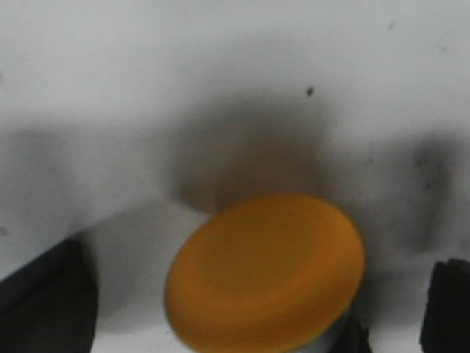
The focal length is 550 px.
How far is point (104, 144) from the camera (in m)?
0.108
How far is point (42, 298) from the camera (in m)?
0.090
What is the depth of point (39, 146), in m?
0.106
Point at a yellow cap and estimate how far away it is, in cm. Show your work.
Position in the image: (265, 275)
Endpoints: (166, 309), (361, 244)
Apparent size = √((361 - 166)² + (309 - 244)²) = 206 px
True size ≈ 3.8 cm
Distance from the camera = focal length · true size / apparent size = 550 · 3.8 / 206 = 10.1 cm
